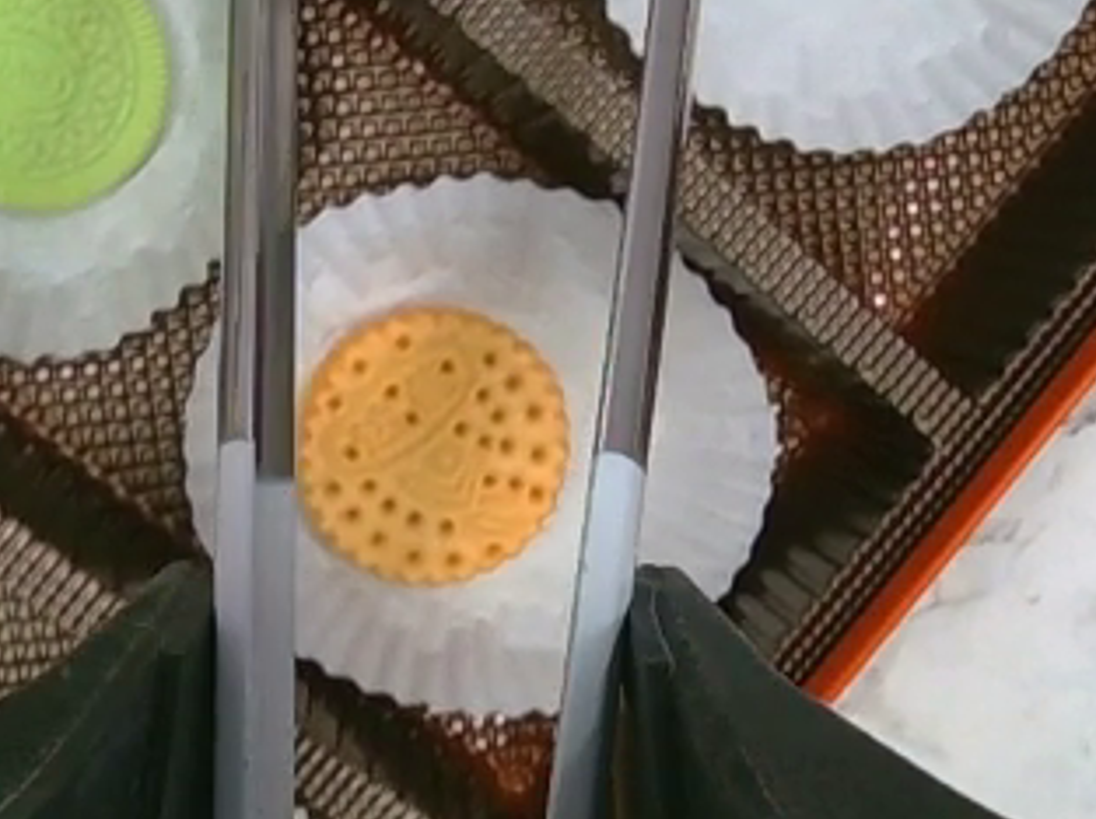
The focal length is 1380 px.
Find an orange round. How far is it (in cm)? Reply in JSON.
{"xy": [435, 439], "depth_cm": 23.5}
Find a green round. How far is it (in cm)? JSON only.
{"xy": [26, 57], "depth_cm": 21.8}
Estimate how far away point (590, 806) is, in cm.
12.8
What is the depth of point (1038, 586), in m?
0.273
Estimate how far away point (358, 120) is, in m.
0.231
